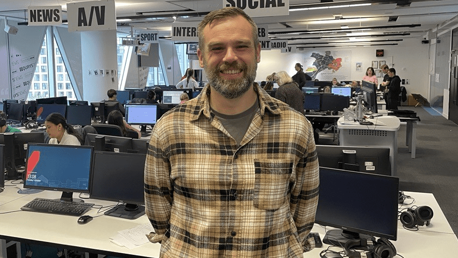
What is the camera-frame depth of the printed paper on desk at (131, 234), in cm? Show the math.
Opposite edges: (110, 241), (152, 227)
Physical size parallel to the image plane ~ 27.2 cm
Size in the image = sqrt((152 - 110)**2 + (241 - 227)**2) = 44 px
Focal length ~ 470 px
Depth = focal length * physical size / size in the image = 470 * 27.2 / 44 = 290.5 cm
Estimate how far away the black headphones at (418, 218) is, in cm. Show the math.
Opposite edges: (400, 220), (433, 211)
Physical size parallel to the image plane ~ 21.9 cm
Size in the image = sqrt((433 - 400)**2 + (220 - 211)**2) = 34 px
Depth = focal length * physical size / size in the image = 470 * 21.9 / 34 = 302.7 cm
